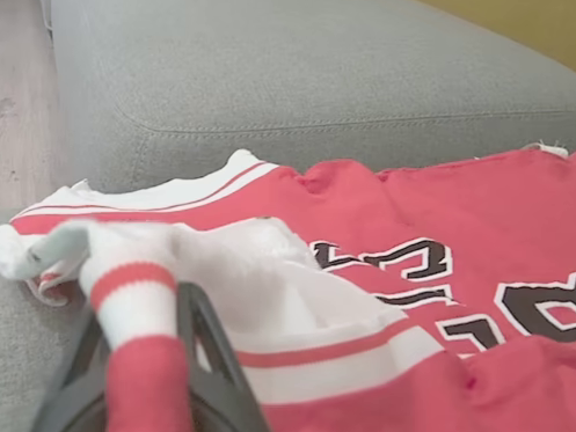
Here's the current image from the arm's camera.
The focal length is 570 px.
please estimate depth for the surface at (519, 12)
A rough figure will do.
88cm
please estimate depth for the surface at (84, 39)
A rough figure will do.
73cm
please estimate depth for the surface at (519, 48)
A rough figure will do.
76cm
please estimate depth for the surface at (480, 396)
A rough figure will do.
19cm
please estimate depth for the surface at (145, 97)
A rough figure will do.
53cm
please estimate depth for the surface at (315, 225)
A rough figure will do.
29cm
